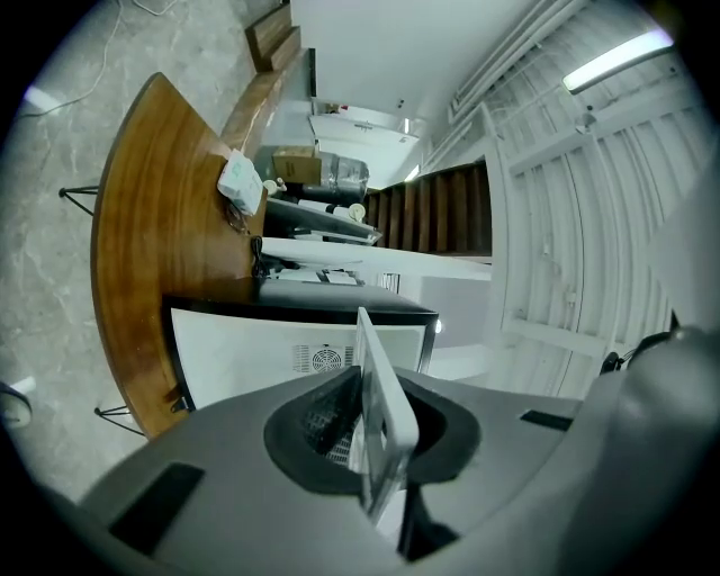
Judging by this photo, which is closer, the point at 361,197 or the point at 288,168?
the point at 288,168

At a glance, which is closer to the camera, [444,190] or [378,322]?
[378,322]

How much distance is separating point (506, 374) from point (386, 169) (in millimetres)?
4836

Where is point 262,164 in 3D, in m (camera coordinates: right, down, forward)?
(-0.919, -1.107, 1.235)

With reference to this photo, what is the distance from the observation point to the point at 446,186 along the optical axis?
7.124 feet

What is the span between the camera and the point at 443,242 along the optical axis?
220.4 centimetres

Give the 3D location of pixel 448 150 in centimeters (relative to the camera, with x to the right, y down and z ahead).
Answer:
(140.8, -224.5, 221.1)

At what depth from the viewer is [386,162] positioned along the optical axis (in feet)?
11.987

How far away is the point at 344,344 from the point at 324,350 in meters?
0.060

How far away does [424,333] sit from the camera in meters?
0.266

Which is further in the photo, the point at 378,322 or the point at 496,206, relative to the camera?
the point at 496,206

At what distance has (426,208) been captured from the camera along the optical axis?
2375mm

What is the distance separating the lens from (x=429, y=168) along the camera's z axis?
2.855 metres

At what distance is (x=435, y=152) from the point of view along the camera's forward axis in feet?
8.345

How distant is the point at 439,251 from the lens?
2214mm

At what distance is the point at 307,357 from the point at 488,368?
181.8 centimetres

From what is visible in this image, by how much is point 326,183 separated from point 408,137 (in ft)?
7.043

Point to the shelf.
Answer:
(377, 405)
